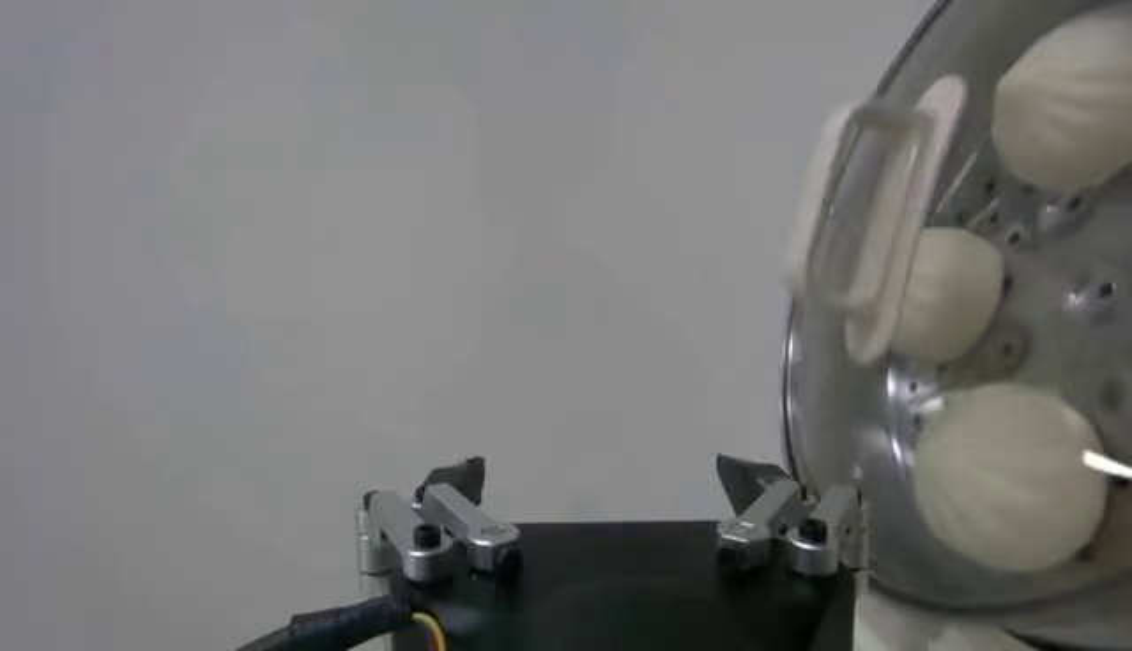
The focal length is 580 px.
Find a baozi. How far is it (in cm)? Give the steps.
Position in the image: (1000, 478)
Edges: (1009, 384), (1009, 570)
Apparent size = 570 - 384 = 186 px
Actual size ≈ 7.8 cm
Distance from the camera = focal length × actual size / apparent size = 580 × 7.8 / 186 = 24.3 cm
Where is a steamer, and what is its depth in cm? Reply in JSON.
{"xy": [888, 464], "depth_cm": 33.8}
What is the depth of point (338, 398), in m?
0.631
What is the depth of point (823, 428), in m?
0.343
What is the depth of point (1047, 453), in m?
0.226
